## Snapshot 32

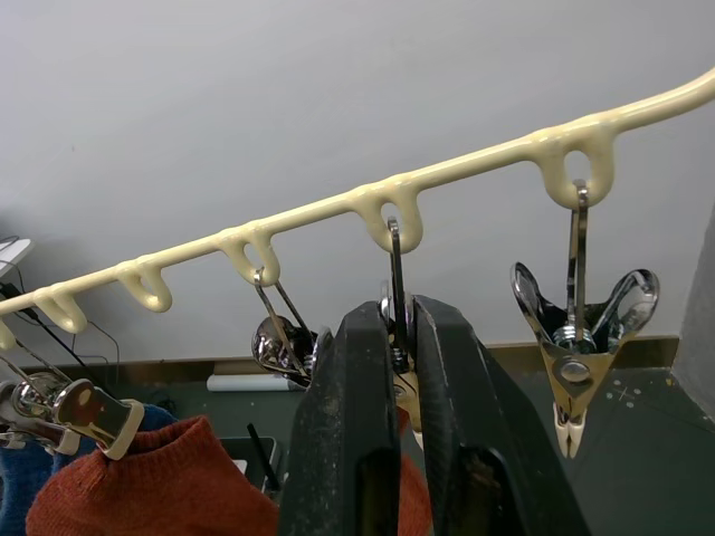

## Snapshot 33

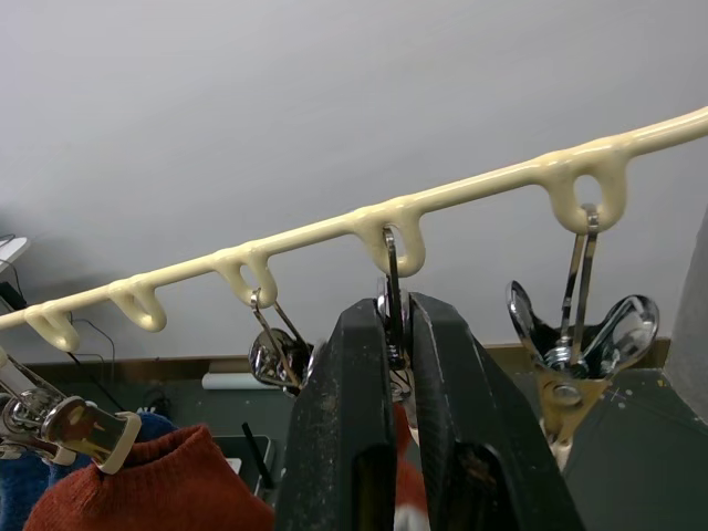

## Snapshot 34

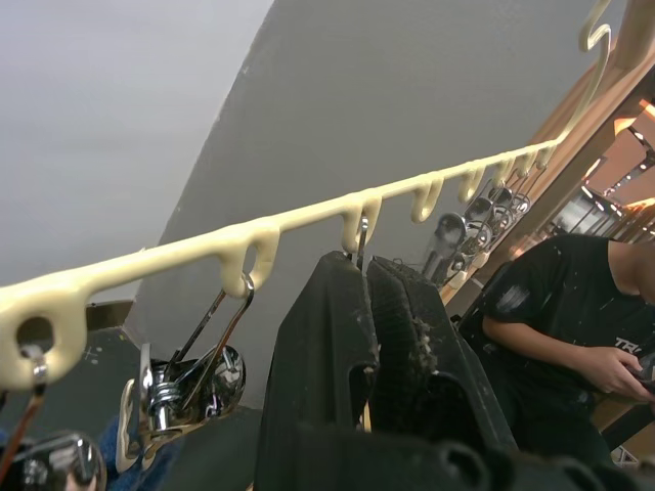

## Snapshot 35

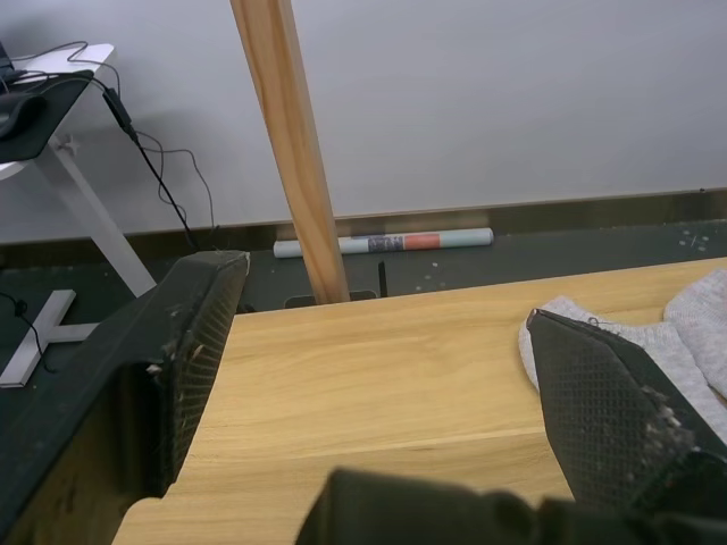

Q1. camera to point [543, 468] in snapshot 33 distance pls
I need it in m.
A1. About 0.061 m.

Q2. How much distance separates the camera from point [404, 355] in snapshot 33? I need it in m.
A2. About 0.097 m.

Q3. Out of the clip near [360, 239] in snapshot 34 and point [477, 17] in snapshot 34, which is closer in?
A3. The clip near [360, 239] in snapshot 34.

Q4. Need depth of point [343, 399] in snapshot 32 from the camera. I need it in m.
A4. About 0.067 m.

